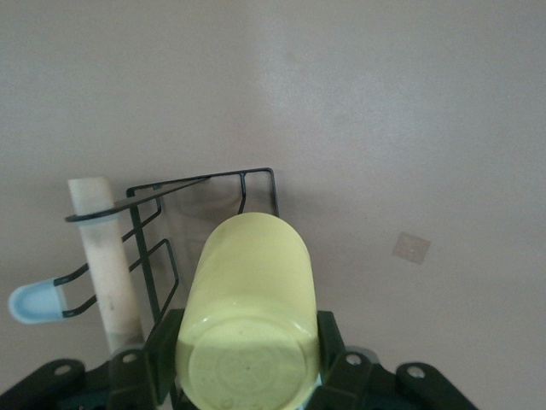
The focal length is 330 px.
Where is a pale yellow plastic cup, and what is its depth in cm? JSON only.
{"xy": [247, 348], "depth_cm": 12.6}
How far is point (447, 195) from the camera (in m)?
0.290
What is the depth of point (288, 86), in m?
0.280
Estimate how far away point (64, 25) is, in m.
0.276
